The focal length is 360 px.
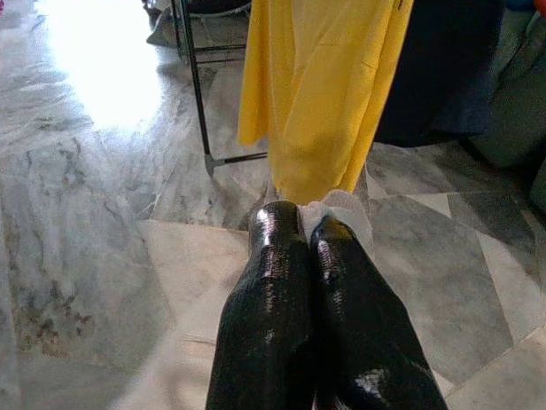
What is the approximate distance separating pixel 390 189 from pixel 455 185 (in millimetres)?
221

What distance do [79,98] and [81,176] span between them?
0.425 m

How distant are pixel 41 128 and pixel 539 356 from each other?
60.25 inches

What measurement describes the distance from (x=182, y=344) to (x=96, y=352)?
0.557 feet

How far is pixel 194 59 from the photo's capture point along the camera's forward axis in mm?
927

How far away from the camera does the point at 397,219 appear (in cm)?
100.8

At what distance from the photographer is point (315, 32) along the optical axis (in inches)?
16.33

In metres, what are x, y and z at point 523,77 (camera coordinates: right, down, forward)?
(0.697, -0.354, 0.969)

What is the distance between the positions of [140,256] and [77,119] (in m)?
0.639

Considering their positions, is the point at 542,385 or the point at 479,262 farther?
the point at 479,262

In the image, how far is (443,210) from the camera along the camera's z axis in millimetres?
1045

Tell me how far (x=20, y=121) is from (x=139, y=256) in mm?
731

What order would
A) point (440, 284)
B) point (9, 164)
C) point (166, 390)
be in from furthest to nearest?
1. point (9, 164)
2. point (440, 284)
3. point (166, 390)

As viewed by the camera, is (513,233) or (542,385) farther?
(513,233)

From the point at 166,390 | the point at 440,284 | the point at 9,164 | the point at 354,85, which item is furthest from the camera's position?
the point at 9,164

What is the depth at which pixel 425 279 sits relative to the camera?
883 millimetres

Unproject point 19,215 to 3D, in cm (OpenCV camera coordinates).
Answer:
(-66.1, 2.7, 92.9)

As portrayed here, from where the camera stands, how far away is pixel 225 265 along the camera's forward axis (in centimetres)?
87.1

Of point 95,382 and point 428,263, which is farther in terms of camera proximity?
point 428,263

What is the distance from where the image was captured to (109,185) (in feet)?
3.339

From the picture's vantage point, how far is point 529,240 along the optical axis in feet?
3.249

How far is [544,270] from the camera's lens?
92.7cm

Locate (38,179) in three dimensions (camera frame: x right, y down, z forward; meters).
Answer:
(-0.668, -0.072, 1.015)
